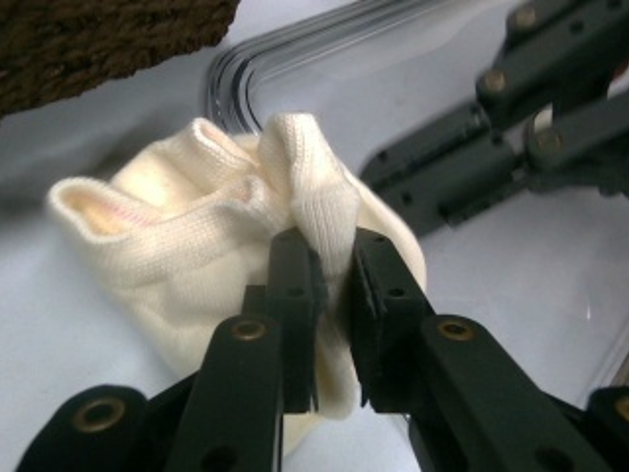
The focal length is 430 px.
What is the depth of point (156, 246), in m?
0.087
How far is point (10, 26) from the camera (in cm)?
9.2
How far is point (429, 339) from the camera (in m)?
0.064
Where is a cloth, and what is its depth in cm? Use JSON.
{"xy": [171, 227], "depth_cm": 8.9}
